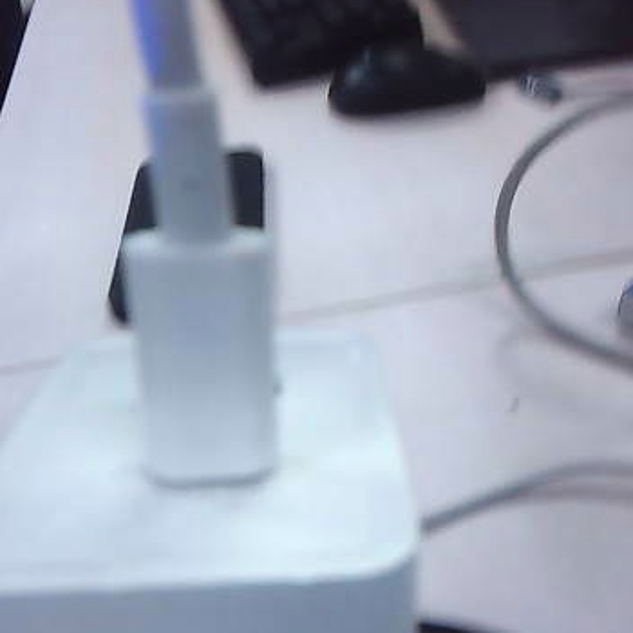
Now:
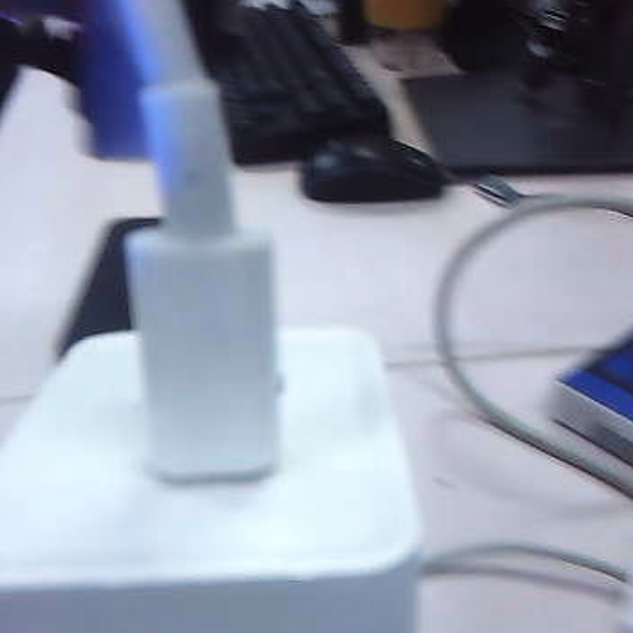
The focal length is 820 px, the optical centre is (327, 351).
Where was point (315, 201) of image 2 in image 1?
[347, 118]
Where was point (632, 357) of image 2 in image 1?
out of view
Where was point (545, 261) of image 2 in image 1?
[598, 159]
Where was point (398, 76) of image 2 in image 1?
out of view
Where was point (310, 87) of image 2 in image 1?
out of view
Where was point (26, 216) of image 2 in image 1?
[53, 163]
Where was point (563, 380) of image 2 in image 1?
out of view
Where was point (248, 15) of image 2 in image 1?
out of view
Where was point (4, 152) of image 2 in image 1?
[22, 98]
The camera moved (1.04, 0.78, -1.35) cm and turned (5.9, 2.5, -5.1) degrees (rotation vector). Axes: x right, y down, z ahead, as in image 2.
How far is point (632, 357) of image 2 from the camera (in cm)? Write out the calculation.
Same point in image 1: out of view, so can't triangulate
Depth by eye ≈ 41.9 cm
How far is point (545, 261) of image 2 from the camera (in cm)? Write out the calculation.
Same point in image 1: (598, 159)
Lens distortion: small
Without the rotation = (598, 159) rotated by (-5.9, -2.5, 5.1) degrees = (566, 270)
Disparity in x = 566 − 545 = 21 px
Pixels from centre = 566 − 327 = 239 px
Depth = (focal length × move right − pixels from centre × move ahead) / disparity = (820 × 1.04 − 239 × (-1.35)) / 21 = (852.8 − (-322.65)) / 21 = 1175.45 / 21 = 56.0 cm
